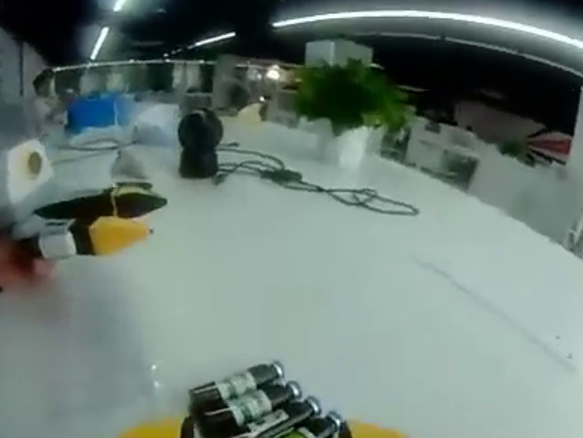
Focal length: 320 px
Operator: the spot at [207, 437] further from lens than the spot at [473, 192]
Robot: nope
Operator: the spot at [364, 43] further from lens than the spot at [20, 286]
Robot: yep
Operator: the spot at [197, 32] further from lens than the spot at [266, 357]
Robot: yep
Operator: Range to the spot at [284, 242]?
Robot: About 42.6 cm.
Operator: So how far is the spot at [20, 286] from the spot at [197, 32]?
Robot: Straight line: 608.0 cm.
